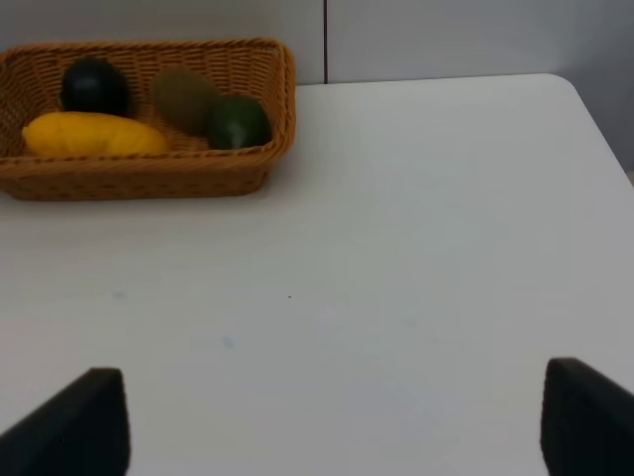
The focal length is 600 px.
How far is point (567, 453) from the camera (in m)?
0.119
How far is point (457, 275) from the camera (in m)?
0.447
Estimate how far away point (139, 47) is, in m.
0.597
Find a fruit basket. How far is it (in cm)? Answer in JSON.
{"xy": [256, 66], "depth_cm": 60.1}
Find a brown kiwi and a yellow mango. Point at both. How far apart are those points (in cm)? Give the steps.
Brown kiwi: at (185, 96), depth ~ 54.8 cm
Yellow mango: at (55, 134), depth ~ 48.7 cm
Difference across the image ~ 10.2 cm
Depth difference = 54.8 - 48.7 = 6.1 cm
Straight-line distance = sqrt(difference across the image**2 + depth difference**2) = sqrt(10.2**2 + 6.1**2) = 11.9 cm
